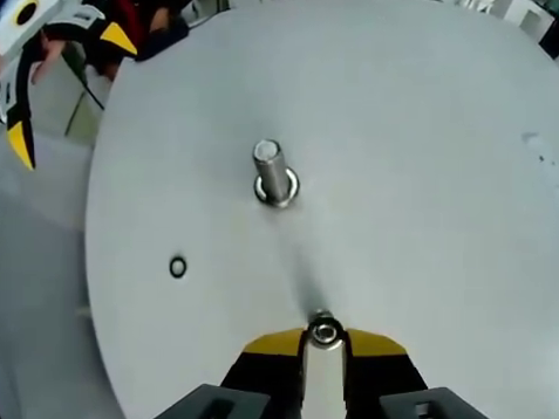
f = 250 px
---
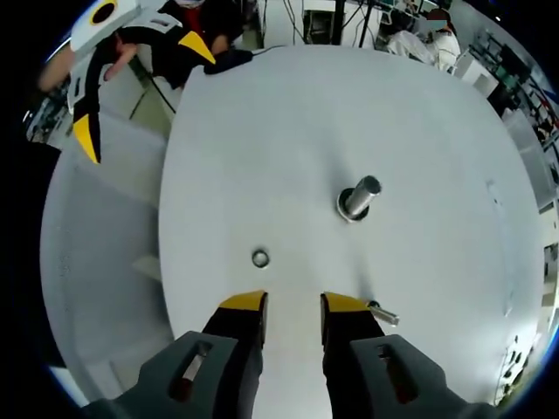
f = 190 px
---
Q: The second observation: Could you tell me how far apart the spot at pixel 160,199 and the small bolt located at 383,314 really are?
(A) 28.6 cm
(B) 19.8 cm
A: A
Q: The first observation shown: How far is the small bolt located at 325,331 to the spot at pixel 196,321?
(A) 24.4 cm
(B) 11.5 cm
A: B
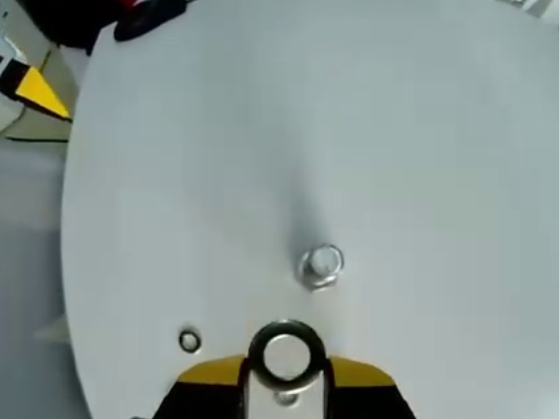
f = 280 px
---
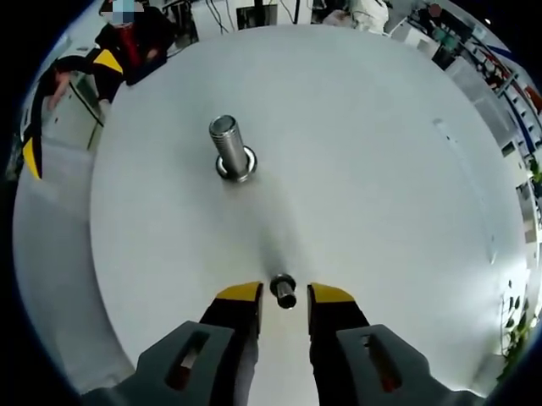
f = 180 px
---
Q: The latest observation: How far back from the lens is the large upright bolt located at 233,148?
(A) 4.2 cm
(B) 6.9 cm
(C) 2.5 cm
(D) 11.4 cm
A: D
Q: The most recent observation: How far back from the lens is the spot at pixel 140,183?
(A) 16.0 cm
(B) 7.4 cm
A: A
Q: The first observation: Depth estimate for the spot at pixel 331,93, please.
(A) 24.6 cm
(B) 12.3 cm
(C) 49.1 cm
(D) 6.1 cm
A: A
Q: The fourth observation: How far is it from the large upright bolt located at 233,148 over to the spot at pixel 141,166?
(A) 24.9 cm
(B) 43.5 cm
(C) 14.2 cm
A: C
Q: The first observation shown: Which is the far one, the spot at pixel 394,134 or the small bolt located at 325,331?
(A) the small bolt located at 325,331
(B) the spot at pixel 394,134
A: B
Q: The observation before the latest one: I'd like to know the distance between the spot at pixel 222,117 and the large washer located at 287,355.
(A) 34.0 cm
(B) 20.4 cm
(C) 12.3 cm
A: B
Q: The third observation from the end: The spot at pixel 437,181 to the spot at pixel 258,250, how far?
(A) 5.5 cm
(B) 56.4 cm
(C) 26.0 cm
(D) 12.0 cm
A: C
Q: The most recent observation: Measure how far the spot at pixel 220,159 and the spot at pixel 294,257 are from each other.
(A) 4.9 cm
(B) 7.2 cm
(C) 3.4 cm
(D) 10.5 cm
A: D
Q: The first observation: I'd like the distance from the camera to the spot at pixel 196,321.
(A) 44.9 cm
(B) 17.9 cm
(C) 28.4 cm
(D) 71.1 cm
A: B
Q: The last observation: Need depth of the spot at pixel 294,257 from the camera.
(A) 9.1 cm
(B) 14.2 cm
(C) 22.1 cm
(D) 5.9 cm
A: B
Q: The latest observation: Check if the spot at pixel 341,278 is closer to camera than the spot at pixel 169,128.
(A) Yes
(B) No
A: A
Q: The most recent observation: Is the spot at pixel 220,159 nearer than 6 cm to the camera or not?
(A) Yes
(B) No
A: B
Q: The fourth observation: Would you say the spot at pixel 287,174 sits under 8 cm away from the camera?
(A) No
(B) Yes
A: A
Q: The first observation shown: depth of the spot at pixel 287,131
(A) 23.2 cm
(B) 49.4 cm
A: A
